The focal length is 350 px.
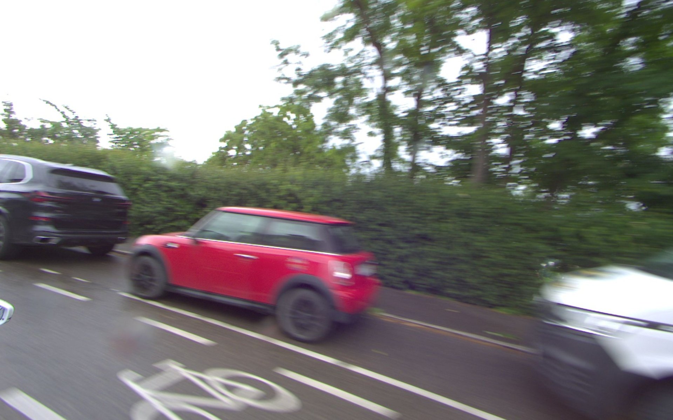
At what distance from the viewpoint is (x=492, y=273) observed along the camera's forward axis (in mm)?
6551

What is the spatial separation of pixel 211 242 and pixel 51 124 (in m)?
17.1

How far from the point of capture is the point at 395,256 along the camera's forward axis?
24.1ft

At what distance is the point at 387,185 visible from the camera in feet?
24.8

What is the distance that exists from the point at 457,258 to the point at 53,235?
7.21m

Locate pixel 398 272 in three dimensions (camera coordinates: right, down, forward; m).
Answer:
(1.28, 1.10, 7.35)

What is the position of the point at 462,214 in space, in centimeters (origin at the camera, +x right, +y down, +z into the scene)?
(245, -9, 679)

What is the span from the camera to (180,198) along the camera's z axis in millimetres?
9740

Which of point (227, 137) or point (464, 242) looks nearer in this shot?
point (464, 242)

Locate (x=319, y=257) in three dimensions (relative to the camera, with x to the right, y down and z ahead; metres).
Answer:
(-0.21, 0.42, 4.00)

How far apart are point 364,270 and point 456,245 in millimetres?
3042

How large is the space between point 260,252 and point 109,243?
499cm

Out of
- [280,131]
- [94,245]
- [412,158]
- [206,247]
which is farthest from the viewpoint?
[280,131]

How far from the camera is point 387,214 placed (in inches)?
289

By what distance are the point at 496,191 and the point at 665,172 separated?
2614 millimetres

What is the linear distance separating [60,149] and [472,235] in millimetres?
13314

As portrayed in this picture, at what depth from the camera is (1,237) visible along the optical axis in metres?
5.80

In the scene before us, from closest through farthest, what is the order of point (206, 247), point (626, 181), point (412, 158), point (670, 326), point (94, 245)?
point (670, 326) → point (206, 247) → point (626, 181) → point (94, 245) → point (412, 158)

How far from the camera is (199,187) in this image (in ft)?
31.0

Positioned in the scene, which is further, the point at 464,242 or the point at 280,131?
the point at 280,131

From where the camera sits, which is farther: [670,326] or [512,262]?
[512,262]

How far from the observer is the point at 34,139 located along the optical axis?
14372 millimetres

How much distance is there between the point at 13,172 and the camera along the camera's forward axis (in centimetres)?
610
